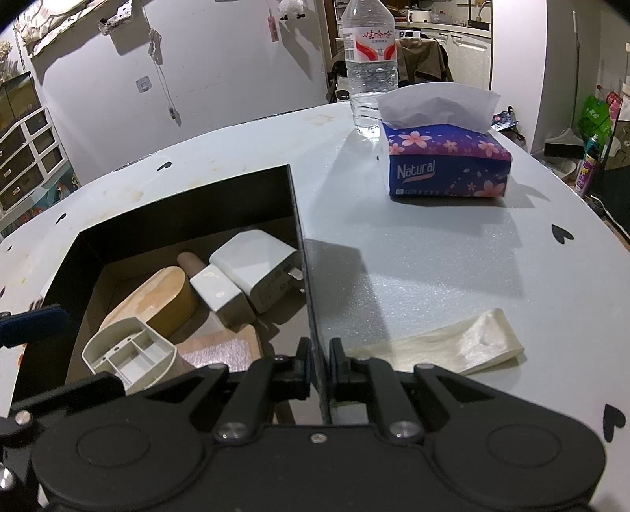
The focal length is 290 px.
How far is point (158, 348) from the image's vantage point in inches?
5.79

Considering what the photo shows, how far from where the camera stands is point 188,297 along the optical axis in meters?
0.190

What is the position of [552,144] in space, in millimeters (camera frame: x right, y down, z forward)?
(1208, -673, 1062)

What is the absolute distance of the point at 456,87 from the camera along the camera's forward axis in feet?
0.659

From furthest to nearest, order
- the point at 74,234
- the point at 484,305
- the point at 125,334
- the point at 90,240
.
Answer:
the point at 74,234
the point at 90,240
the point at 484,305
the point at 125,334

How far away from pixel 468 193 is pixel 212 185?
217mm

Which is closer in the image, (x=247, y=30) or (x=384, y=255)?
(x=384, y=255)

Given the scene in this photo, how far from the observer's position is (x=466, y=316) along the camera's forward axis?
17.1cm

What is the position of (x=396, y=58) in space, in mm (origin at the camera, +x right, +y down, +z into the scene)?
(93, -266, 284)

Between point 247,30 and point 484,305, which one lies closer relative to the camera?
point 484,305

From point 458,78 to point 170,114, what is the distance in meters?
1.792

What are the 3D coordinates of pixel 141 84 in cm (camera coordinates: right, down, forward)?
(-65.3, -68.7, 75.1)

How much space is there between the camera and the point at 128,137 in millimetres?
877

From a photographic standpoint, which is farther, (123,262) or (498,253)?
(123,262)

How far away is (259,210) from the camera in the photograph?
21.2 centimetres

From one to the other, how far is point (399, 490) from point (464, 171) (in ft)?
0.818

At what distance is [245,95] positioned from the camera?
89.2 cm

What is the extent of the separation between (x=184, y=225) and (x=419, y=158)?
0.649 ft

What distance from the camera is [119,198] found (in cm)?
37.0

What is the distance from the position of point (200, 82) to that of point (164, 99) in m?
0.151

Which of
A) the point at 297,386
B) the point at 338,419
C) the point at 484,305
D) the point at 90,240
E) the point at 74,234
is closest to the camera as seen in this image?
the point at 297,386

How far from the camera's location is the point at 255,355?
0.507 ft

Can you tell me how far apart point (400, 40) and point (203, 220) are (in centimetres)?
101.9
